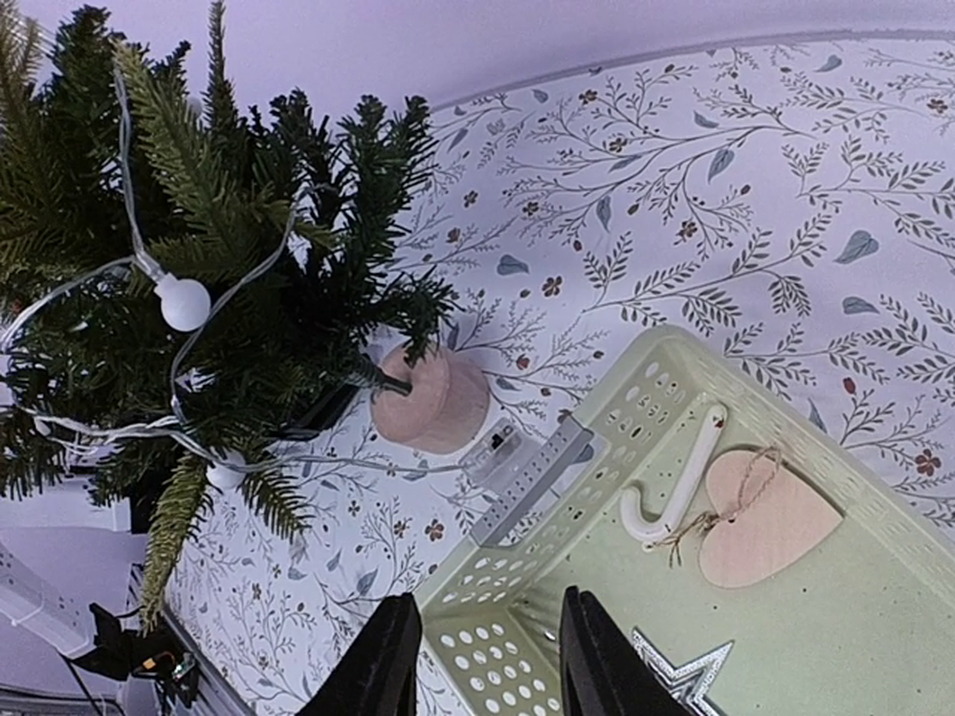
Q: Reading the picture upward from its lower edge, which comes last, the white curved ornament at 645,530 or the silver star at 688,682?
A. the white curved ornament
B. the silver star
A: A
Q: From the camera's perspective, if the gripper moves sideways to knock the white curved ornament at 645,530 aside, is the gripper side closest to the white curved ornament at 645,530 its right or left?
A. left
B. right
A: B
